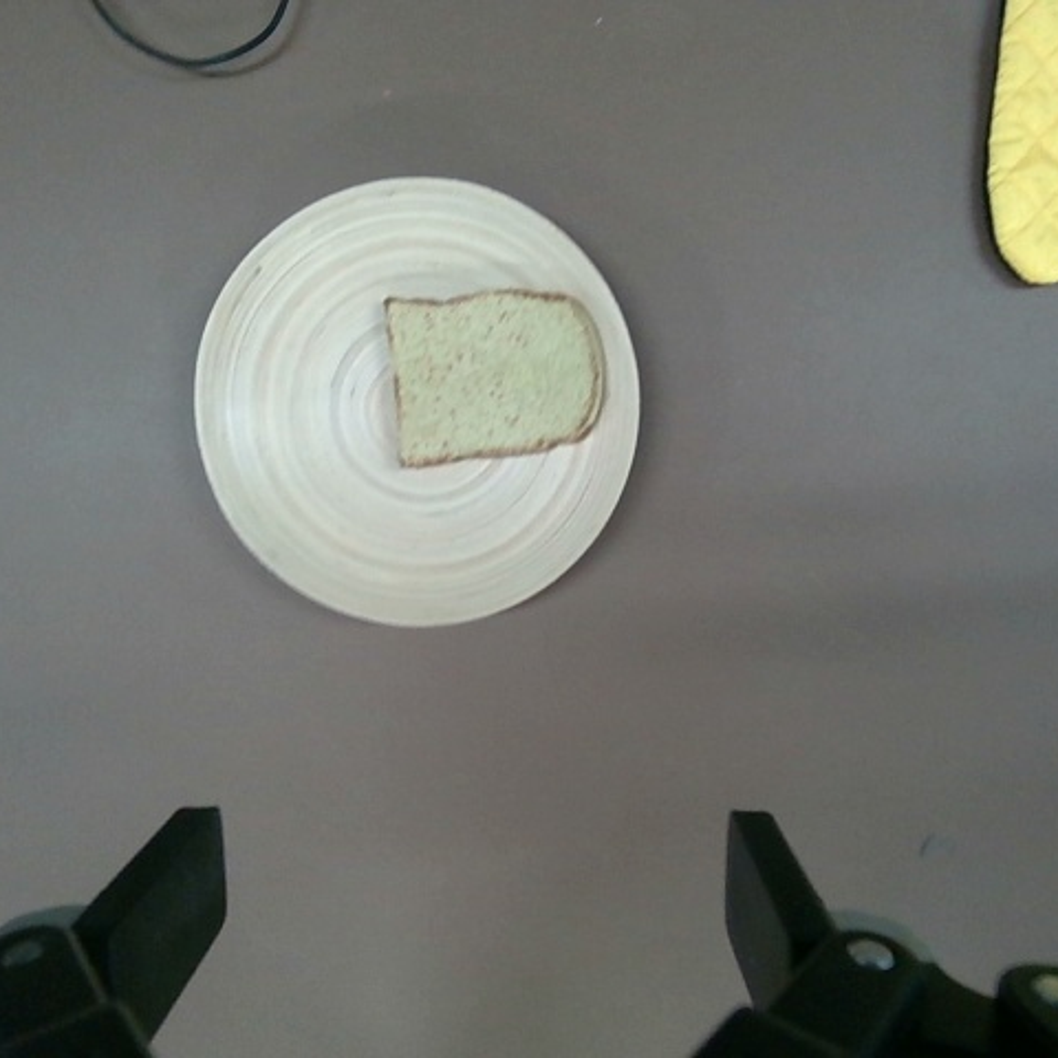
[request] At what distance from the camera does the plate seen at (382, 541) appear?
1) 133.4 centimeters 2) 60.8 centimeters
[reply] 2) 60.8 centimeters
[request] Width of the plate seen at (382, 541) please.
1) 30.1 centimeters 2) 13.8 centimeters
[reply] 1) 30.1 centimeters
